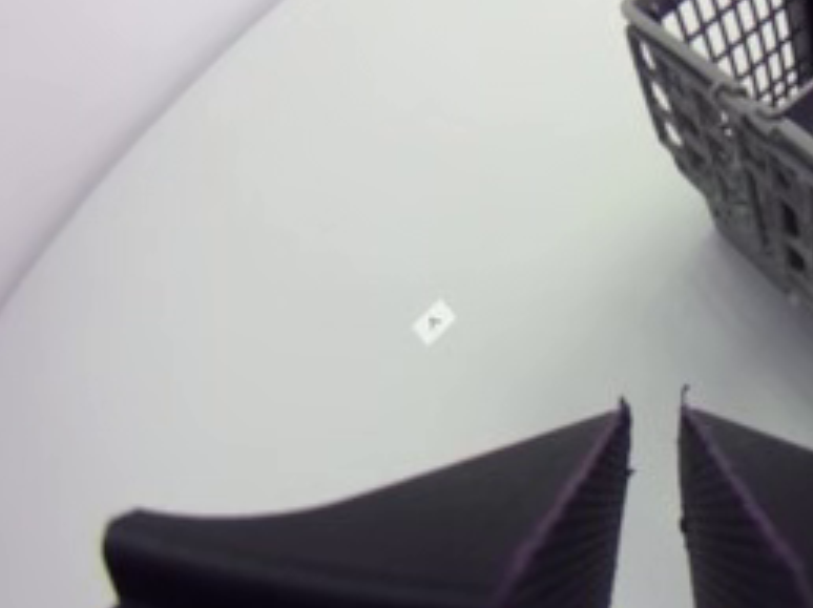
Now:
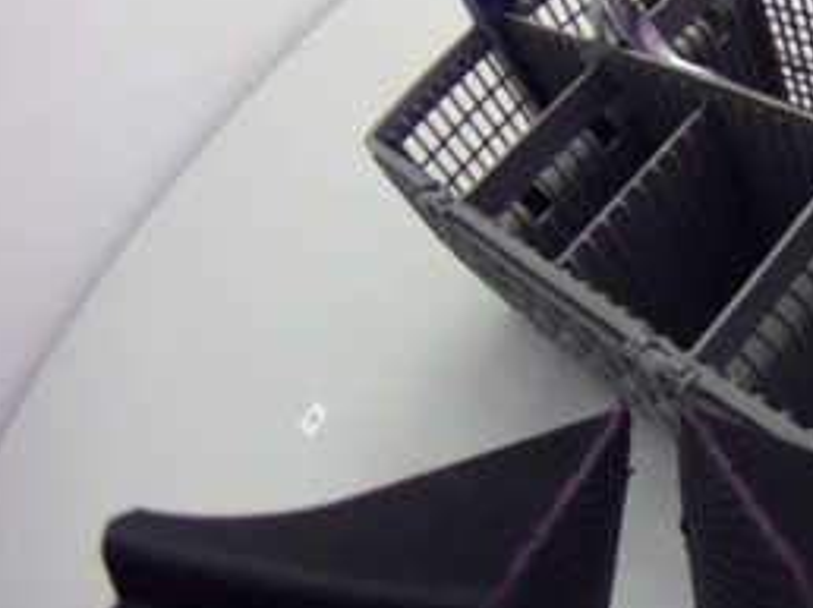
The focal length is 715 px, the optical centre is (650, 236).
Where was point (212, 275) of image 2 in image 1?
[311, 128]
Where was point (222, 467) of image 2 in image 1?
[306, 362]
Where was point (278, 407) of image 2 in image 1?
[389, 301]
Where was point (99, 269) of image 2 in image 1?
[167, 101]
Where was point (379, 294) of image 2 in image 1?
[535, 186]
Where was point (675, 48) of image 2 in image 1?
out of view
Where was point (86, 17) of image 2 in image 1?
out of view
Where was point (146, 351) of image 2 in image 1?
[217, 204]
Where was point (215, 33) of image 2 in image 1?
out of view
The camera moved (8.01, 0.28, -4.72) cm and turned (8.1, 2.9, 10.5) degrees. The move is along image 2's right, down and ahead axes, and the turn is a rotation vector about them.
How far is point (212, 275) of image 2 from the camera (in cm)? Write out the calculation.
Same point in image 1: (311, 128)
Lens distortion: too large to triangulate
Estimated depth ≈ 44.6 cm
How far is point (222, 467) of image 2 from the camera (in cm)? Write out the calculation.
Same point in image 1: (306, 362)
Lens distortion: too large to triangulate
Estimated depth ≈ 33.8 cm
